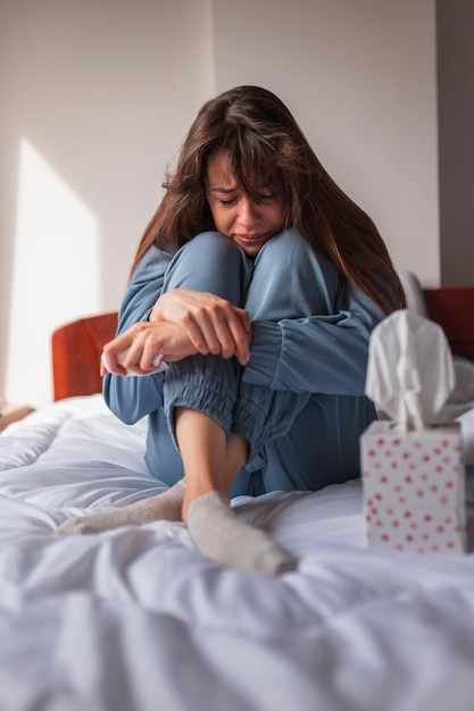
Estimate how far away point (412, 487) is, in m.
0.825
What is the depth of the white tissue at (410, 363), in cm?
84.9
